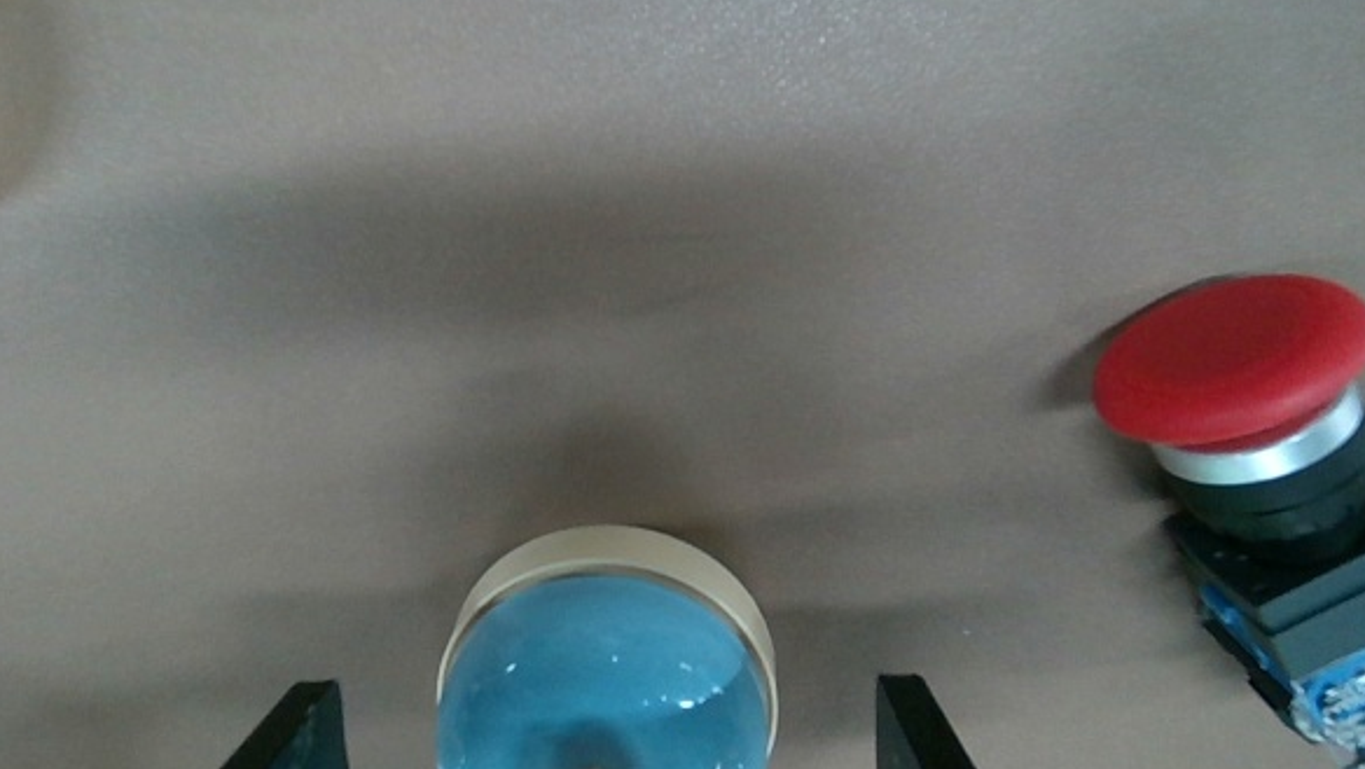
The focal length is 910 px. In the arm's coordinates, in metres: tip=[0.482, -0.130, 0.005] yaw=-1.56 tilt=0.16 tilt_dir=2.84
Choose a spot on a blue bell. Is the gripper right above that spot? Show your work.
Blue bell: pixel (608, 749)
Going straight down, the gripper lands at: (609, 695)
Gap right in the image ≈ 0.002 m
Gap up in the image ≈ 0.005 m (measured in the arm's xy plane; from this camera angle, the point appears below the landing spot)
Image right, in the arm's axes = (cos(yaw), sin(yaw)) = (cos(-1.56), sin(-1.56)) = (0.011, -1.000)
Image up, in the arm's axes = (-sin(yaw), cos(yaw)) = (1.000, 0.011)
Move = gap right × image right + gap up × image up = 0.002 × (0.011, -1.000) + 0.005 × (1.000, 0.011) = (0.005, -0.002) m
Goal = tip + move = (0.482, -0.130) + (0.005, -0.002) = (0.487, -0.132) m
Distance to move = √(0.005² + (-0.002)²) = 0.005 m
Lined up (within 0.02 m)? 0.005 < 0.02, so yes
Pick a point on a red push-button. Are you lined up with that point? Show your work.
Red push-button: pixel (1258, 410)
Going straight down, the gripper lands at: (609, 695)
Gap right in the image ≈ 0.095 m
Gap up in the image ≈ 0.061 m
Image right, in the arm's axes = (cos(yaw), sin(yaw)) = (cos(-1.56), sin(-1.56)) = (0.011, -1.000)
Image up, in the arm's axes = (-sin(yaw), cos(yaw)) = (1.000, 0.011)
Move = gap right × image right + gap up × image up = 0.095 × (0.011, -1.000) + 0.061 × (1.000, 0.011) = (0.062, -0.094) m
Goal = tip + move = (0.482, -0.130) + (0.062, -0.094) = (0.544, -0.224) m
Distance to move = √(0.062² + (-0.094)²) = 0.113 m
Lined up (within 0.02 m)? 0.113 ≥ 0.02, so no
